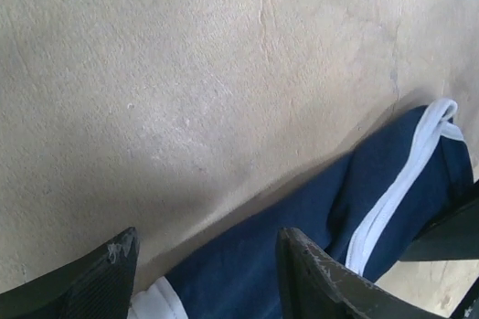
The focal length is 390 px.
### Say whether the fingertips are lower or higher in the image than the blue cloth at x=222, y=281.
higher

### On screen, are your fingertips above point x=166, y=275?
yes

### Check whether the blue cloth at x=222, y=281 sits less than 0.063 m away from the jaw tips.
yes

